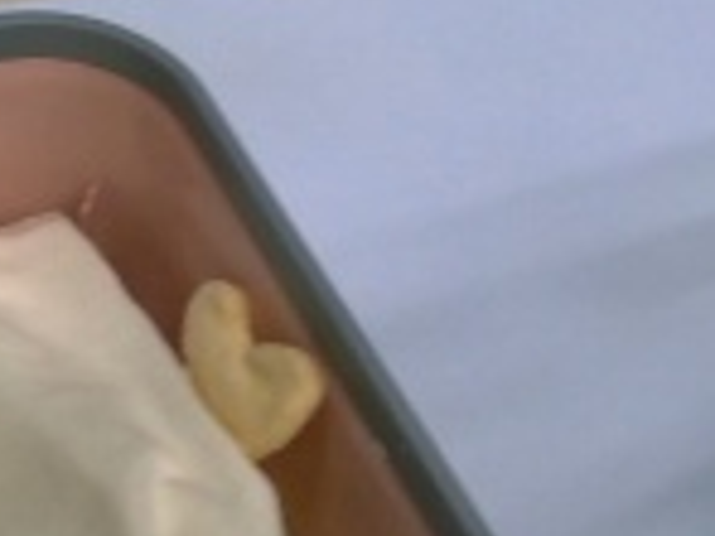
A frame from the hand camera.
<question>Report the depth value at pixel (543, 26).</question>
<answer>Pixel (543, 26) sits about 44.9 centimeters away.</answer>
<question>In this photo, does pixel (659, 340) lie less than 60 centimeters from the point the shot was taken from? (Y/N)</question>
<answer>Y</answer>
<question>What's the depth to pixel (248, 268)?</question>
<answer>23.3 centimeters from the camera.</answer>
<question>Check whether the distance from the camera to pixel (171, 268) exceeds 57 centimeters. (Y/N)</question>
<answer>N</answer>
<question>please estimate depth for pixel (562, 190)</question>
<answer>Approximately 38.6 centimeters.</answer>
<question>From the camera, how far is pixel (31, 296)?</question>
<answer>Roughly 25.0 centimeters.</answer>
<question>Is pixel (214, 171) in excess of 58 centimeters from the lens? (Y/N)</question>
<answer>N</answer>
